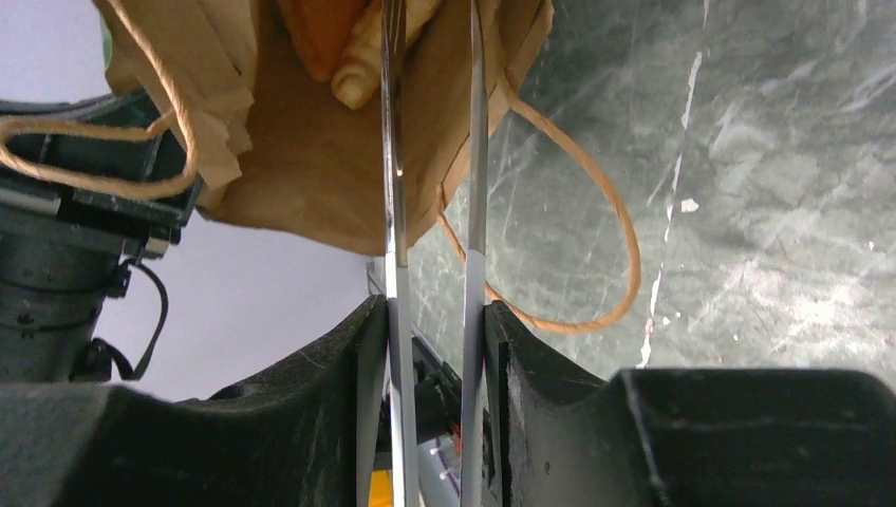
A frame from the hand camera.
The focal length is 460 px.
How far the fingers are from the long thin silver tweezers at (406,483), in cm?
5.2 cm
